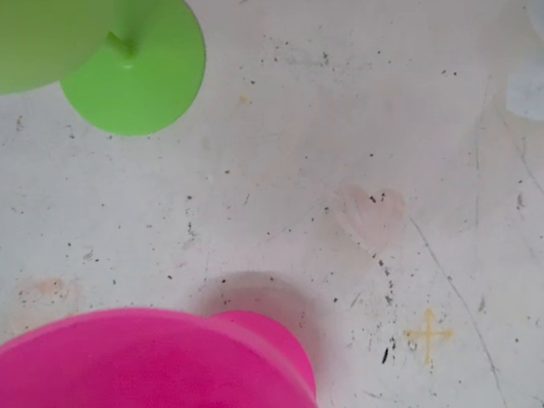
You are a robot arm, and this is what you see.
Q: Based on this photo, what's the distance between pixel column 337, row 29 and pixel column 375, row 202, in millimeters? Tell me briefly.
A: Approximately 86mm.
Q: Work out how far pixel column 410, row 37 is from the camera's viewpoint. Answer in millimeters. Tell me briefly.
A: Estimated at 255mm.
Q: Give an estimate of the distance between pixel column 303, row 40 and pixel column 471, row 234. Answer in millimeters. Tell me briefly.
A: roughly 129mm
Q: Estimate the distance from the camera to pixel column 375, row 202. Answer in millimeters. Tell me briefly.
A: Looks like 260mm.
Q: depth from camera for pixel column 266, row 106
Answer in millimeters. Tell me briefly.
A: Roughly 265mm.
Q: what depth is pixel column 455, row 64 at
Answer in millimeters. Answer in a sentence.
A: It's 253mm away.
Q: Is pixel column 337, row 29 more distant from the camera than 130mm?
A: Yes.
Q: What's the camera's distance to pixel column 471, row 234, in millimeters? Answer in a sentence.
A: Its depth is about 255mm.
